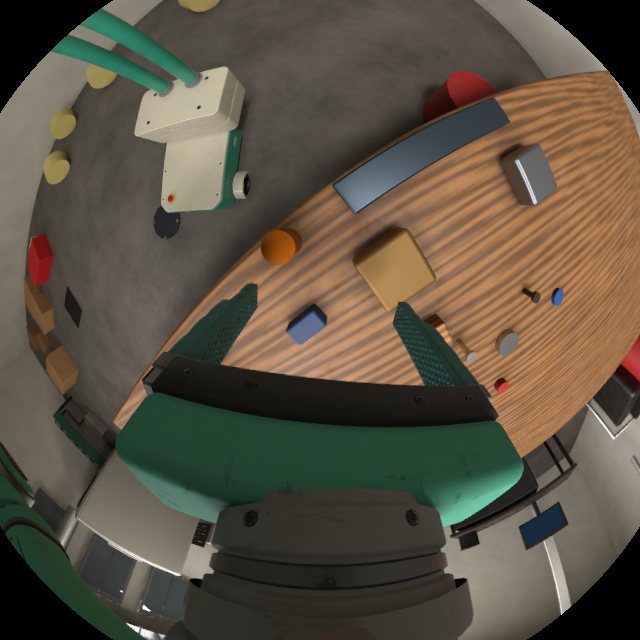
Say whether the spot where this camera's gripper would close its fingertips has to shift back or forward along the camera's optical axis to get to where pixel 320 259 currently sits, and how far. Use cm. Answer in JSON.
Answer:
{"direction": "forward", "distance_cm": 12.9}

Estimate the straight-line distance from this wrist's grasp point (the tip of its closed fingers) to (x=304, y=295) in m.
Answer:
0.16

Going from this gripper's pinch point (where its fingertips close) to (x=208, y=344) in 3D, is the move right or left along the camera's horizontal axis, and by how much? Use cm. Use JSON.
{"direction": "left", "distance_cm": 6.5}

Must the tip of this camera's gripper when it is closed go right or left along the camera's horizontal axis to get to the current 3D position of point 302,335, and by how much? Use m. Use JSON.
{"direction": "left", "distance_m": 0.034}

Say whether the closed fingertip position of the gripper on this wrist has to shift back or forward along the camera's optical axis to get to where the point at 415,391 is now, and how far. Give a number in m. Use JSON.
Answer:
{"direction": "back", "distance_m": 0.131}

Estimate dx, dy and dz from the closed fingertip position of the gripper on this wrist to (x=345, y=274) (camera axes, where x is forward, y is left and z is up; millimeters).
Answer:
(137, -32, 55)

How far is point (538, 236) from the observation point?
0.28m

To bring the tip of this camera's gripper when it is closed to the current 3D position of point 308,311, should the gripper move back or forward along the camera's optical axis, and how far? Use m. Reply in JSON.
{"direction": "forward", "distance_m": 0.135}

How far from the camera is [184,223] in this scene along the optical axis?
1078 mm

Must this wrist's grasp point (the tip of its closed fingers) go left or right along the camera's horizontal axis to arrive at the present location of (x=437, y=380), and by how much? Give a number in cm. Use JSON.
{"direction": "right", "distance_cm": 6.2}

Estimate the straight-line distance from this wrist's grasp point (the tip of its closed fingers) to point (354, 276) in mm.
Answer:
154

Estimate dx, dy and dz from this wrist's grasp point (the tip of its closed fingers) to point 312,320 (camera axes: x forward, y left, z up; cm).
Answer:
(13.4, 1.8, -1.5)

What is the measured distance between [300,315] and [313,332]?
0.113 ft

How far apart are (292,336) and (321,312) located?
5.9 centimetres

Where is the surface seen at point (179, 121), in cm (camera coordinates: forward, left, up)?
(51.2, 52.6, 74.3)

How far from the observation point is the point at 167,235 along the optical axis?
3.611ft

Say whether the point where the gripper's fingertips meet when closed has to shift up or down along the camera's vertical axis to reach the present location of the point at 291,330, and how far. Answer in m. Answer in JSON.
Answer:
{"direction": "down", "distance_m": 0.031}

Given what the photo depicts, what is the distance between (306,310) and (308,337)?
4.2 cm

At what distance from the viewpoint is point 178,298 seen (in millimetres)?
1281

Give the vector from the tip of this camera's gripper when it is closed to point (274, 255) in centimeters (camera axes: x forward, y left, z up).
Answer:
(6.6, 6.3, 6.6)
